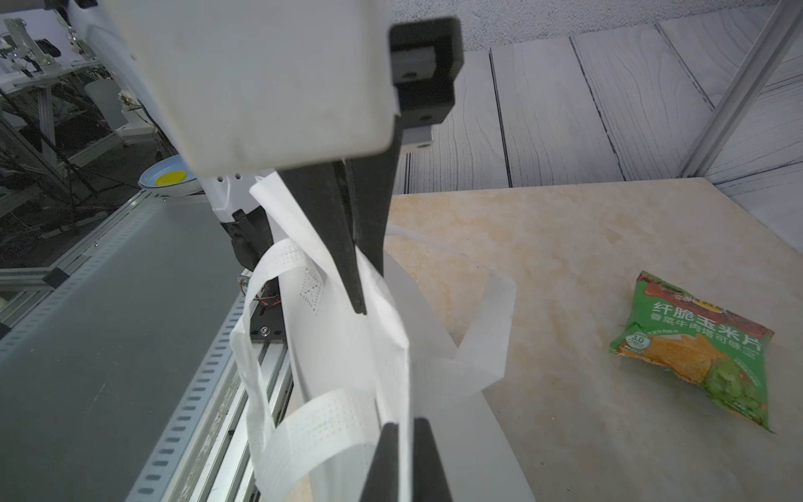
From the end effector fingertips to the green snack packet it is 35.8 centimetres.
